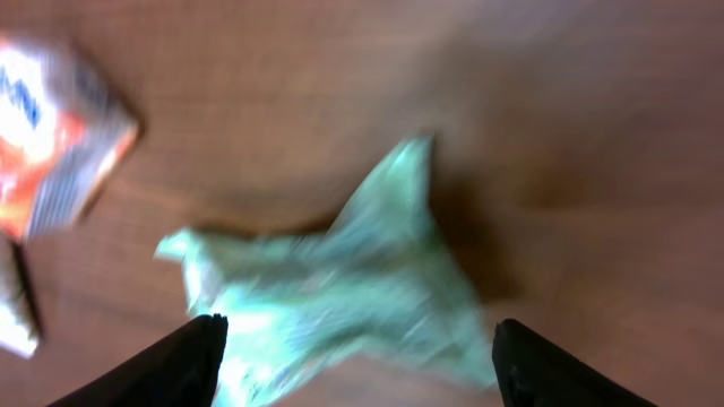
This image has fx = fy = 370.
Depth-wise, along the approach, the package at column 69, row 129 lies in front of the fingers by 6.3 cm.
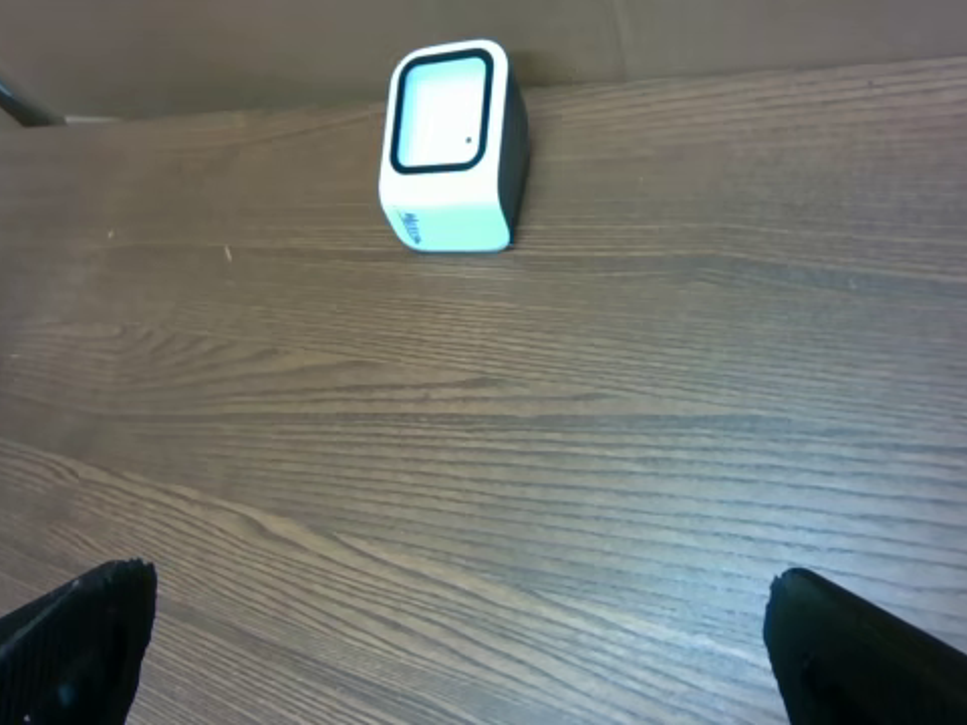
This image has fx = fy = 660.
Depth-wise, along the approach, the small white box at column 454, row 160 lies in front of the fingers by 37.8 cm.
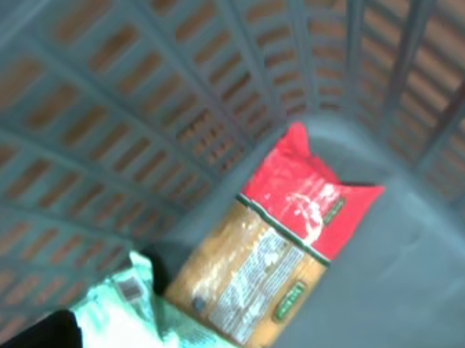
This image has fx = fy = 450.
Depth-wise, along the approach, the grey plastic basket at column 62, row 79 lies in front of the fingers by 11.4 cm.
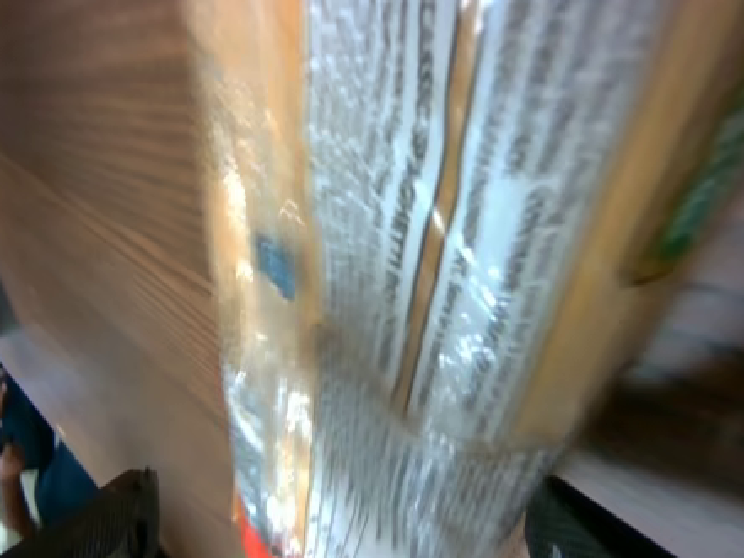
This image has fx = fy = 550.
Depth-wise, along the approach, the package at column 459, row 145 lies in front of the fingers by 0.7 cm.
